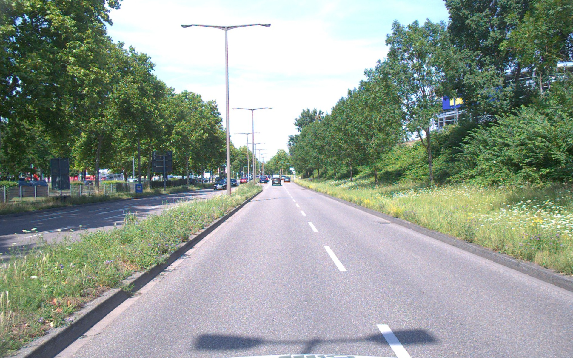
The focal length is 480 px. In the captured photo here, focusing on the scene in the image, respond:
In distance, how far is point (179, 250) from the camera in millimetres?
9392

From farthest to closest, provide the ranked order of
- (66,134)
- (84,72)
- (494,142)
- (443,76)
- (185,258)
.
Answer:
(66,134) → (494,142) → (443,76) → (84,72) → (185,258)

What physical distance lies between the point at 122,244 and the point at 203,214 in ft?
25.0

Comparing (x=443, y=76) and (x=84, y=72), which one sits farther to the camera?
(x=443, y=76)

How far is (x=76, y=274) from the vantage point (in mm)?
6103

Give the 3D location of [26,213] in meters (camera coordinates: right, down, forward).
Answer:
(-13.54, 1.82, 24.65)

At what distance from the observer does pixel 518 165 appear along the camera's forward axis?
22000 millimetres

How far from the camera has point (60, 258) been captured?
643 cm

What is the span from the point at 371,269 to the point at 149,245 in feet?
12.3

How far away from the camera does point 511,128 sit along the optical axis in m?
24.5

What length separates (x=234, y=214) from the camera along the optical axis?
777 inches

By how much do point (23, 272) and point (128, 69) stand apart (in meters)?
36.3

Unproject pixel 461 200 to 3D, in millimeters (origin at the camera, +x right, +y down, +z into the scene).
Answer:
(6725, 934, 19029)

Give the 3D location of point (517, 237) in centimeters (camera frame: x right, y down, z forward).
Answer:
(443, 115, 944)

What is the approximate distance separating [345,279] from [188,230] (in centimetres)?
435

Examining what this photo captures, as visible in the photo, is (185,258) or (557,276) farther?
(185,258)

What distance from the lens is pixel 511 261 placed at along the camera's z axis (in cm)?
852

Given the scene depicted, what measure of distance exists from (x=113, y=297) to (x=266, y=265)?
321 centimetres

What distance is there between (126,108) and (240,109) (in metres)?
22.7

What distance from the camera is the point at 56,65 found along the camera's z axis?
82.0 ft

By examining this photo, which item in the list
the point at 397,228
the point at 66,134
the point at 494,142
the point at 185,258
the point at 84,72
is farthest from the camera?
the point at 66,134

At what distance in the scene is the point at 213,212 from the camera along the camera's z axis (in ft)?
53.1

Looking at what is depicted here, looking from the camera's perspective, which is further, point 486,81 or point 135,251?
point 486,81
